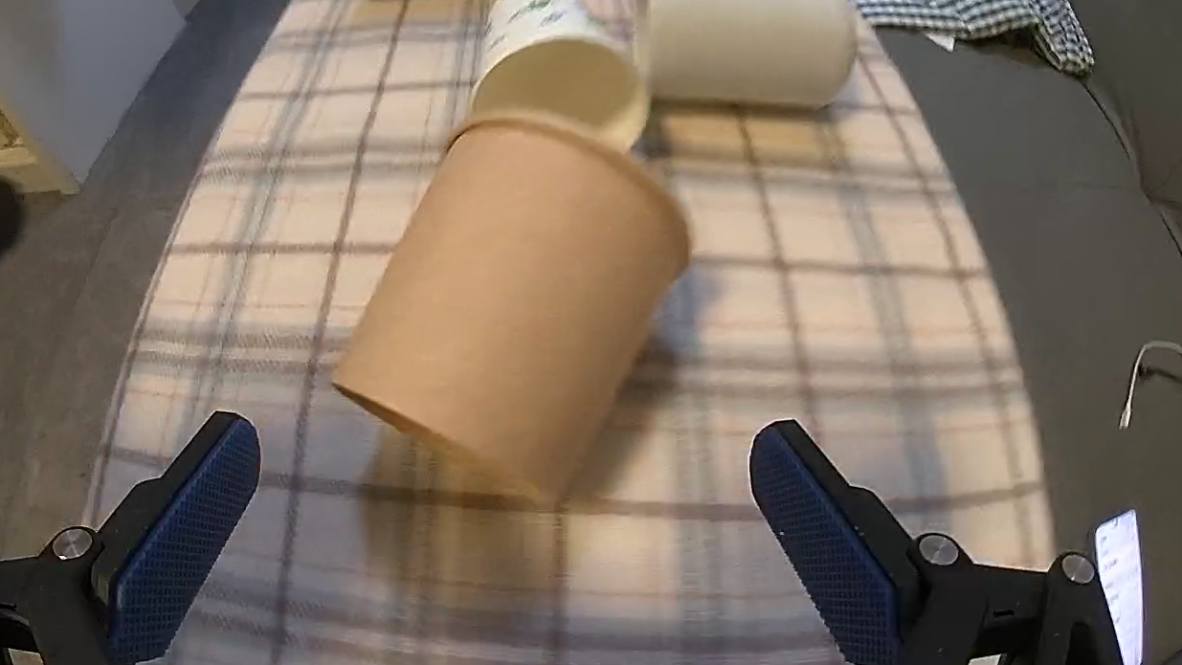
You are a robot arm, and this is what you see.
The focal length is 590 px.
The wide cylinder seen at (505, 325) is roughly 0.073 metres across.
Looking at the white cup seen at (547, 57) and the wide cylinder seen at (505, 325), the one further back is the white cup.
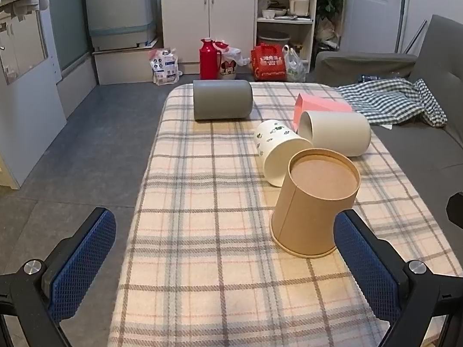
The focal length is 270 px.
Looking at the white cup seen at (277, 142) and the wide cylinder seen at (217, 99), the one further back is the wide cylinder.
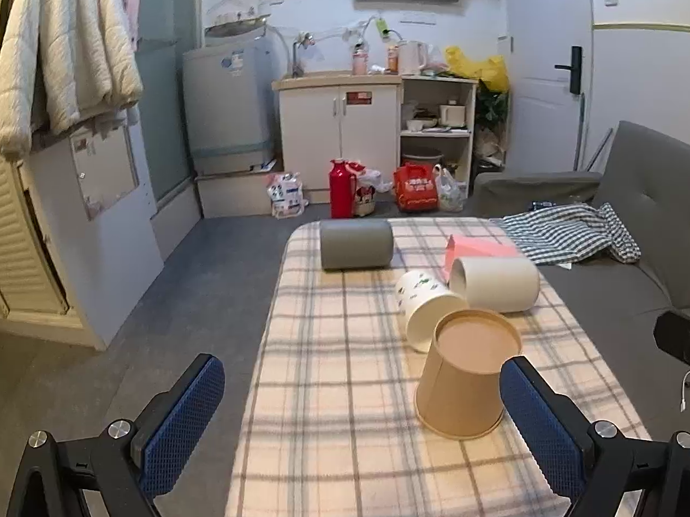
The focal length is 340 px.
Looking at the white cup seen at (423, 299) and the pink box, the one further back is the pink box.
